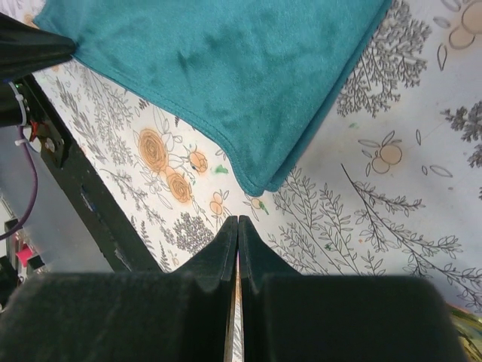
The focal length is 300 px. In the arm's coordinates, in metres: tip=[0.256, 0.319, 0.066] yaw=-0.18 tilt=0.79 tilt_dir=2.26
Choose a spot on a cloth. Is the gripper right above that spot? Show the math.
Cloth: at (253, 72)
Where the gripper would land: (288, 190)
Gap right in the picture: about -0.024 m
Gap up in the picture: about 0.069 m
Picture right, in the arm's axes = (cos(yaw), sin(yaw)) = (cos(-0.18), sin(-0.18)) = (0.984, -0.179)
Picture up, in the arm's axes = (-sin(yaw), cos(yaw)) = (0.179, 0.984)
Move = gap right * picture right + gap up * picture up = -0.024 * (0.984, -0.179) + 0.069 * (0.179, 0.984) = (-0.011, 0.072) m
Target = tip + move = (0.256, 0.319) + (-0.011, 0.072) = (0.245, 0.391) m
Length of the move = sqrt((-0.011)^2 + 0.072^2) = 0.073 m
Lined up (within 0.02 m)? 0.073 >= 0.02, so no
